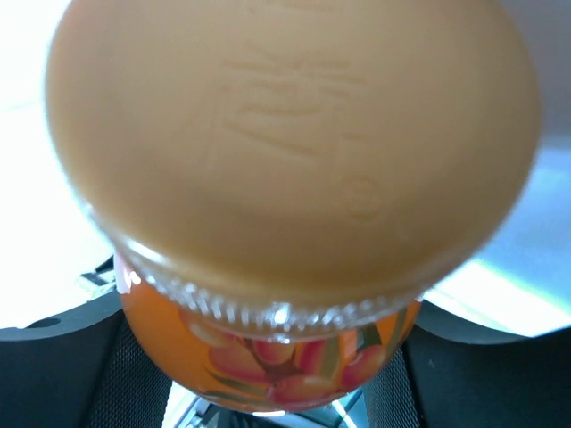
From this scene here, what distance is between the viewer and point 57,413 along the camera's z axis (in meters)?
0.029

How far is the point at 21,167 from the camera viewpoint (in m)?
0.714

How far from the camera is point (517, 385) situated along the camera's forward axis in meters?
0.030

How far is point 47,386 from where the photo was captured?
3.0 centimetres

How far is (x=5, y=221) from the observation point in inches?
28.86

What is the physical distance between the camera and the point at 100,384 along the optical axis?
0.031 metres
